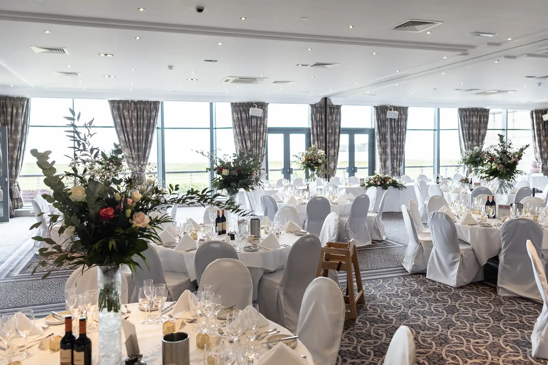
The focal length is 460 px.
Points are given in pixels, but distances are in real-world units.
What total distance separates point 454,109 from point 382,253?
39.1 ft

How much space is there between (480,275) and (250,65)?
19.3ft

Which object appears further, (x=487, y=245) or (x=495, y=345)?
(x=487, y=245)

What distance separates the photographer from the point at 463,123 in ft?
58.8

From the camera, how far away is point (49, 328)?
2629 millimetres

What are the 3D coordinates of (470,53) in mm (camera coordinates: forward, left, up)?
(8841, -3716, 2441)

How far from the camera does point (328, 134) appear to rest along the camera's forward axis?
52.2ft

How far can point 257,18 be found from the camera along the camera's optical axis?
21.1 ft

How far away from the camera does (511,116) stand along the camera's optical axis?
1908 cm

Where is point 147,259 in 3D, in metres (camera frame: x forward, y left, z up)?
(4.39, 1.19, -0.72)

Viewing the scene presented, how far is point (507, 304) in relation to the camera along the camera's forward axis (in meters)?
5.50

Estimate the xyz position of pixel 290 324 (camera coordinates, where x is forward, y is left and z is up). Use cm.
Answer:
(448, -16, -136)

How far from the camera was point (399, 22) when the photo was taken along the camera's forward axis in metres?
6.74

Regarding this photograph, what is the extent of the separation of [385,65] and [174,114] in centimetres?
753

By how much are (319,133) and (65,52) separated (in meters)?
9.38

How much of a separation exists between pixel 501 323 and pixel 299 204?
4.54 meters

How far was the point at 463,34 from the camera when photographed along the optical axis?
24.7 feet

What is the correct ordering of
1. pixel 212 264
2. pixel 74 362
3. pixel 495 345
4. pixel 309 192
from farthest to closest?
pixel 309 192 → pixel 495 345 → pixel 212 264 → pixel 74 362

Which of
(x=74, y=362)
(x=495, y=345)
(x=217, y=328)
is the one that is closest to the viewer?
(x=74, y=362)

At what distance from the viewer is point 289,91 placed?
1381cm

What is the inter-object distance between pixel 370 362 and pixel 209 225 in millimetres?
2469

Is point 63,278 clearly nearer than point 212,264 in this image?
No

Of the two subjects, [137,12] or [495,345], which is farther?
[137,12]
